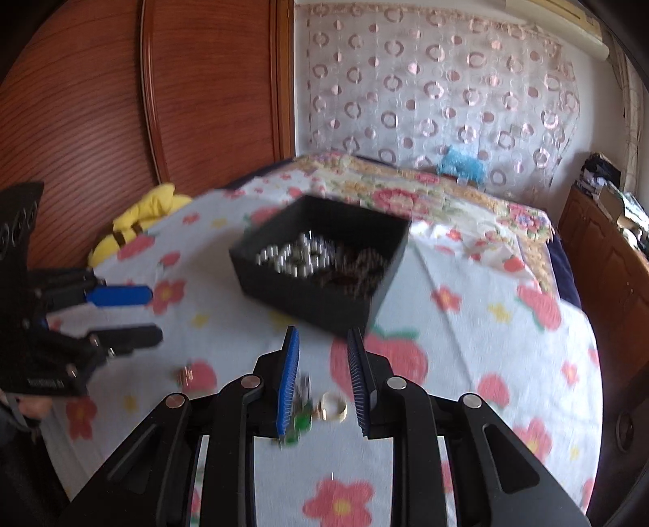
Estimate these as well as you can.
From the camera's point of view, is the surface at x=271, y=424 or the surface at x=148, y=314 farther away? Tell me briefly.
That's the surface at x=148, y=314.
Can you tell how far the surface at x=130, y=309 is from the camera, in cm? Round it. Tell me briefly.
It's roughly 22 centimetres from the lens.
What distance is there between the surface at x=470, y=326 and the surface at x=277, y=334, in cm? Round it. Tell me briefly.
Looks like 18 centimetres.
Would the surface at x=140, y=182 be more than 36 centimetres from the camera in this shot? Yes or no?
yes
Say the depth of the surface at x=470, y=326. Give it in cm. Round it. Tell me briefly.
Roughly 20 centimetres.
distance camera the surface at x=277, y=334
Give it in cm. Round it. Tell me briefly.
Looks like 21 centimetres.
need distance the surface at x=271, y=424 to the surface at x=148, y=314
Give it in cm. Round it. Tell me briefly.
Roughly 23 centimetres in a straight line.
